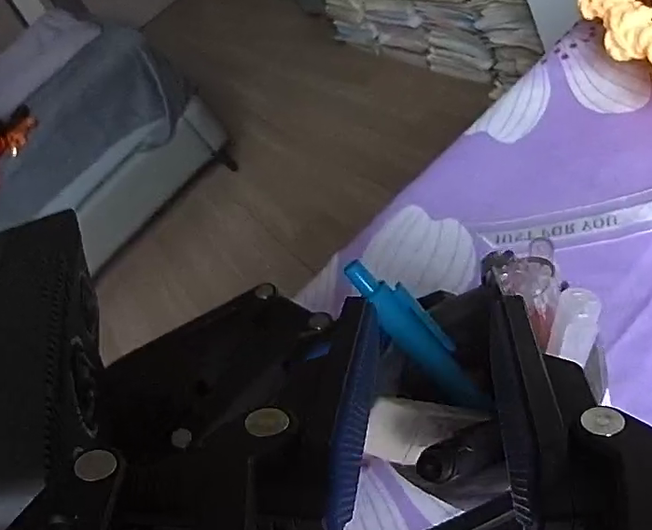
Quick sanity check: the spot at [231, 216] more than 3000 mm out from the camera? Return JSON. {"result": false}
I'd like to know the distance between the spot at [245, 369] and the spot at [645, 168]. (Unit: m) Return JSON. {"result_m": 0.246}
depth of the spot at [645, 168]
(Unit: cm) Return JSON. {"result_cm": 28.8}
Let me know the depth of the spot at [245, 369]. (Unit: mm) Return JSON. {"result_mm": 191}
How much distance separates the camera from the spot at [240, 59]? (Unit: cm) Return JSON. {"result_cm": 213.6}
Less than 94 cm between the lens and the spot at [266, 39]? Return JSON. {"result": false}
